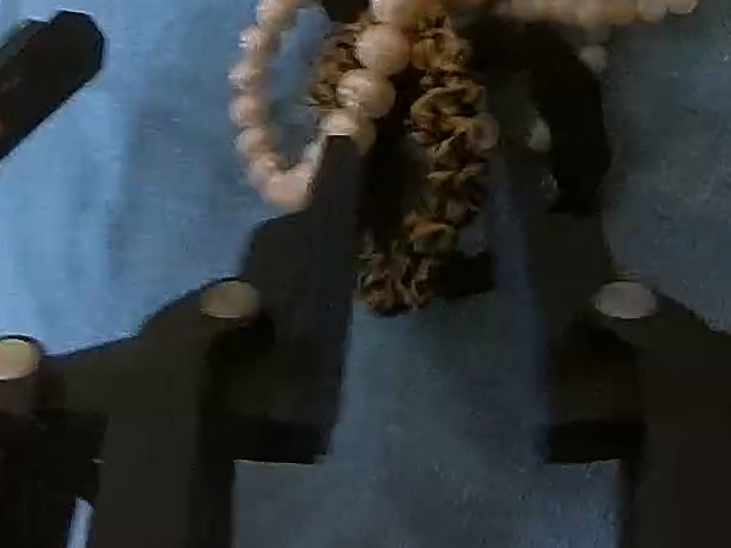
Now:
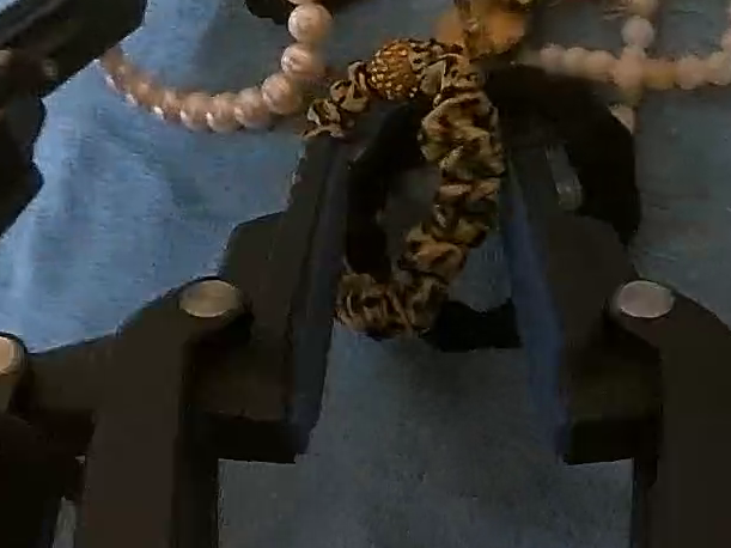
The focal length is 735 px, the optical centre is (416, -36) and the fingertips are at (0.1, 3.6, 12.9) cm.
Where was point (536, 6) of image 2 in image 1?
out of view
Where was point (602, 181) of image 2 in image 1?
[571, 133]
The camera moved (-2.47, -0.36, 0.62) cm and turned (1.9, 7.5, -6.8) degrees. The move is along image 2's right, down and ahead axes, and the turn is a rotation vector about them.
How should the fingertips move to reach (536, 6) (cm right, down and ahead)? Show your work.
In image 1: out of view, so can't triangulate
Depth by eye ≈ 14.5 cm
Right of the camera = (x - centre x) × depth / focal length = (536 - 416) × 14.5 / 735 = 2.4 cm
Down from the camera = (y - centre y) × depth / focal length = (6 - (-36)) × 14.5 / 735 = 0.8 cm
From the fingertips = (right, down, depth) - fingertips = (2.4, 0.8, 14.5) - (0.1, 3.6, 12.9) = (2.3, -2.8, 1.6) cm
Would the fingertips close on that exact spot? no
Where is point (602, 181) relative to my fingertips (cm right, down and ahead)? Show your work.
In image 1: (571, 133)
Lens distortion: large, but it has little effect on this depth
Without the rotation = (571, 133) rotated by (-1.9, -7.5, 6.8) degrees = (452, 167)
Disparity in x = 452 - 602 = -150 px
Pixels from centre = 452 - 416 = 36 px
Depth = (focal length × move right - pixels from centre × move ahead) / disparity = (735 × (-2.47) - 36 × 0.62) / (-150) = (-1815.45 - 22.32) / (-150) = -1837.77 / (-150) = 12.3 cm
Right of the camera ≈ 3.3 cm
Down from the camera ≈ 3.8 cm
From the fingertips = (right, down, depth) - fingertips = (3.3, 3.8, 12.3) - (0.1, 3.6, 12.9) = (3.2, 0.2, -0.6) cm
Would the fingertips close on that exact spot? maybe
